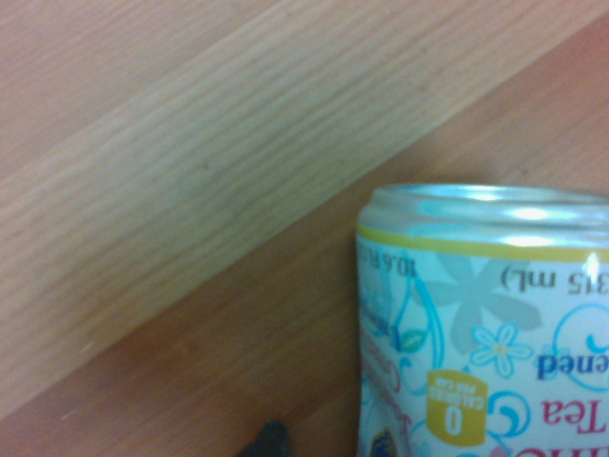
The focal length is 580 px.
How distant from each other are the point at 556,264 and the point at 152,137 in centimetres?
7.1

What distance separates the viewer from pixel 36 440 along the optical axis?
0.11m

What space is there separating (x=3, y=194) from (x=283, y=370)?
61mm

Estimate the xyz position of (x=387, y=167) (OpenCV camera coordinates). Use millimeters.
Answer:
(16, -11, 113)

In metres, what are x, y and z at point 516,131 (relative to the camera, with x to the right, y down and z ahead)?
(0.042, -0.018, 0.116)

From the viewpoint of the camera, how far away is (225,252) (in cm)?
11.1

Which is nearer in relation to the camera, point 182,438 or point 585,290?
point 585,290

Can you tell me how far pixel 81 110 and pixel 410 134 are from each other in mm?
61

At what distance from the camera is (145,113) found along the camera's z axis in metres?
0.10

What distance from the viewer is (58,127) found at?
0.10m

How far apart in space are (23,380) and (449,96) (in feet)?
0.32

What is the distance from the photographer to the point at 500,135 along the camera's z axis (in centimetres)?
11.6

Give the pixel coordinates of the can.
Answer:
(485, 333)

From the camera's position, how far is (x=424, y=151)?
11.4 centimetres

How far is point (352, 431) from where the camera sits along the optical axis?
0.12m

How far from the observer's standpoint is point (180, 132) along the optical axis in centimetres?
10.7
